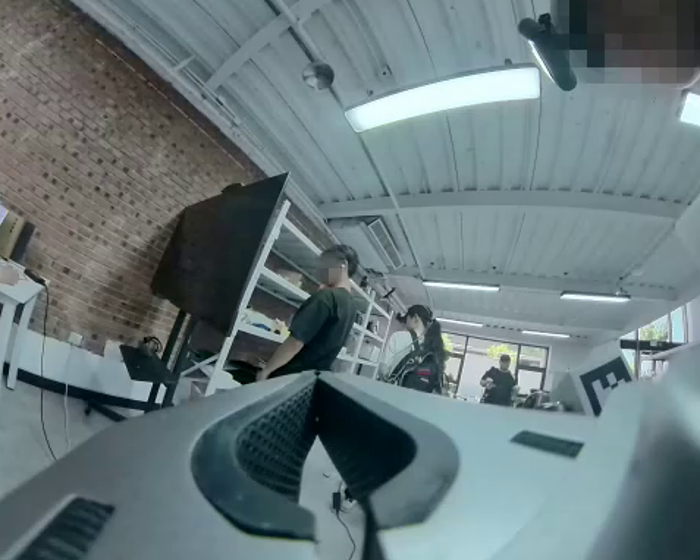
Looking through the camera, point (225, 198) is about 1.0m away.
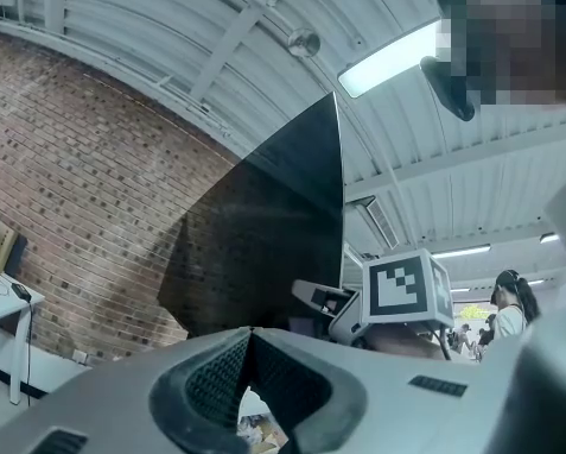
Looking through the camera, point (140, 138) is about 1.0m away.
